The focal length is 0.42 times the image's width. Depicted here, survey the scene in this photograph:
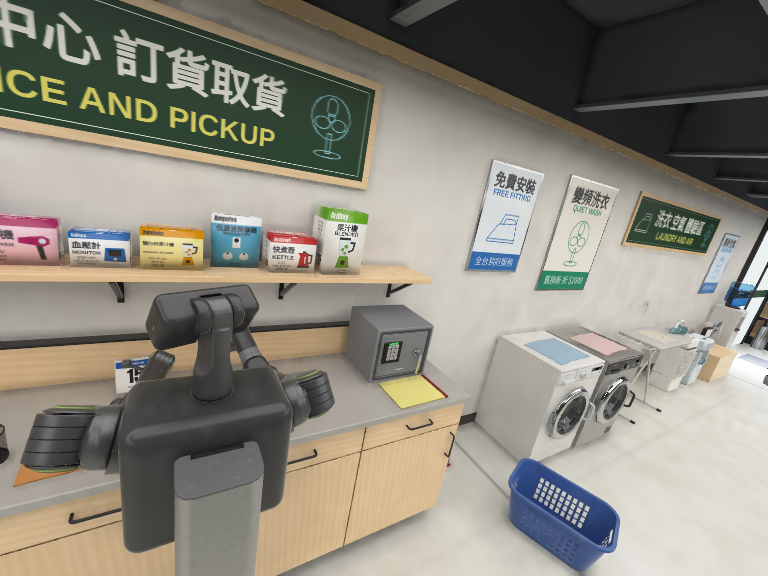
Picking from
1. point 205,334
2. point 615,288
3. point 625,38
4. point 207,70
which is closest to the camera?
point 205,334

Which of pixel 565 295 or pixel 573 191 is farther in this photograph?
pixel 565 295

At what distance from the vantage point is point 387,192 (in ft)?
6.061

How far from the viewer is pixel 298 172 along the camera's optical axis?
5.119ft

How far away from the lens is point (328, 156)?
1603 mm

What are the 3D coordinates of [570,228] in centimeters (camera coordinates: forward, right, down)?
(277.2, 152.0, -48.5)

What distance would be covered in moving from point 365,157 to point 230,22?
0.728 metres

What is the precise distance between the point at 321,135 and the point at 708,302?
257.03 inches

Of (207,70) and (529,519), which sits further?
(529,519)

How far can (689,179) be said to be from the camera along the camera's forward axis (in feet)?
11.557

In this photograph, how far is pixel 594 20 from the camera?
2.140 meters

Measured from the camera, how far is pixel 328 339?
6.248 feet

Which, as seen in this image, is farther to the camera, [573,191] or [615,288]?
[615,288]

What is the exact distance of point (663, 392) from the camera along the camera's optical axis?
4.262 metres

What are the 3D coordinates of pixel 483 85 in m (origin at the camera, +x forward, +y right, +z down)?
(1.901, 0.556, -1.132)

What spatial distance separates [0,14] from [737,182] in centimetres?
641.6

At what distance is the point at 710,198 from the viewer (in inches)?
157.21

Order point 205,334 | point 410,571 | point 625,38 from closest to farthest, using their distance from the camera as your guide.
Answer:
1. point 205,334
2. point 410,571
3. point 625,38

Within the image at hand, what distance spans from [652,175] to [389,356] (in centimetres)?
318.8

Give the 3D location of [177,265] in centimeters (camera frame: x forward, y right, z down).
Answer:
(129.5, -78.6, -8.6)

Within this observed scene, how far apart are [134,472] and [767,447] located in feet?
17.607

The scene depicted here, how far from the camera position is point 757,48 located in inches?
63.82

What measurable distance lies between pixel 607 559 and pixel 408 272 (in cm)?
204.9
